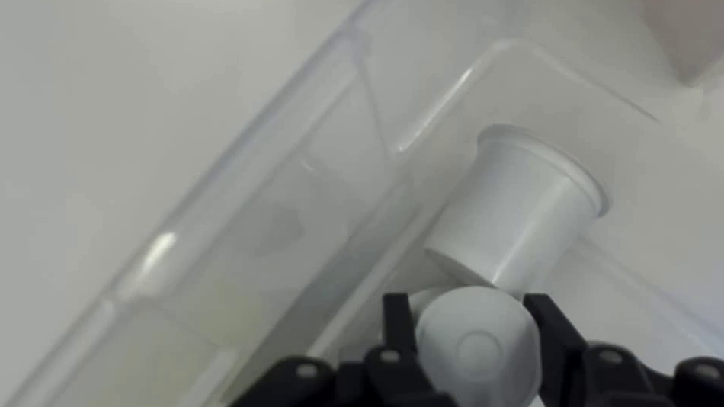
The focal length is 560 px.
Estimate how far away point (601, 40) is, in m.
0.233
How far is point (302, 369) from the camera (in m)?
0.118
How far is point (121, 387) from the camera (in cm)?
21.1
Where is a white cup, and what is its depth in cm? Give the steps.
Location: (526, 200)
Opposite edges: (477, 283), (556, 149)
Span in the image = sqrt((556 - 477)^2 + (283 - 149)^2) = 156 px
Actual span ≈ 4.8 cm
Depth = focal length * actual span / span in the image = 560 * 4.8 / 156 = 17.2 cm
